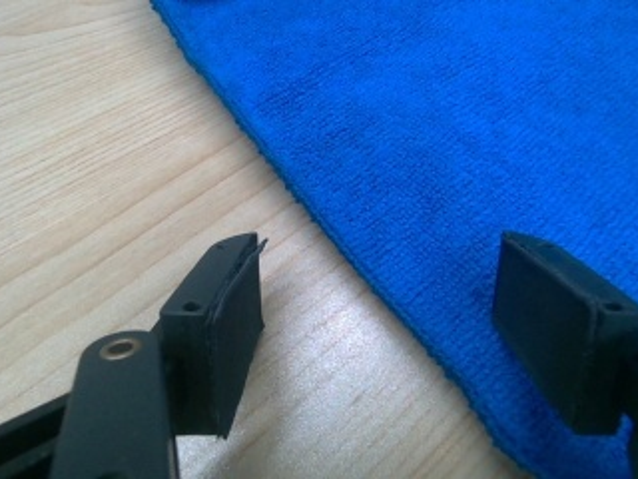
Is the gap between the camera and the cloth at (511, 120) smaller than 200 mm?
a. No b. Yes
b.
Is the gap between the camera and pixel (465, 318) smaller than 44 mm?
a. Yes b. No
b.
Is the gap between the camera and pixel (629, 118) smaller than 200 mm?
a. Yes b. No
a.
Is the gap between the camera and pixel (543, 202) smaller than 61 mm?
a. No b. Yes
a.
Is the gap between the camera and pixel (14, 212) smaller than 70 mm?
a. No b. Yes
a.
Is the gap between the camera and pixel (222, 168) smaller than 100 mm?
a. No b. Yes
a.
